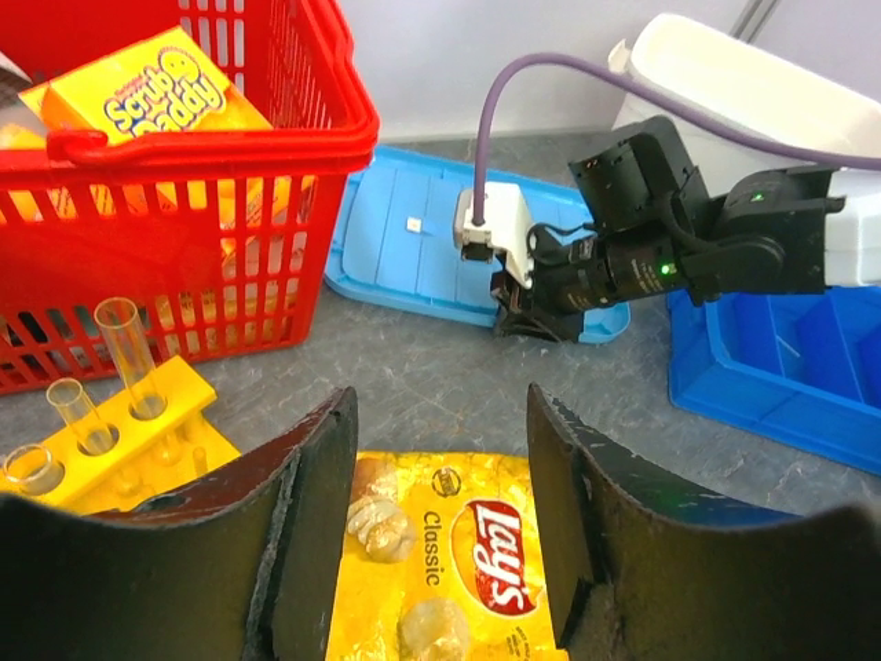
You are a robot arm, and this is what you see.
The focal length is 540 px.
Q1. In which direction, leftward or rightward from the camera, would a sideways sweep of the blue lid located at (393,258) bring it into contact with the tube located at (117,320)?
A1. leftward

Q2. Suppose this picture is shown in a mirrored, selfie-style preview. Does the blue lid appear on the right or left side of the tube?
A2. left

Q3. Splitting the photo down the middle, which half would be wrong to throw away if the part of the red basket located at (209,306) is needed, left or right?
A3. left

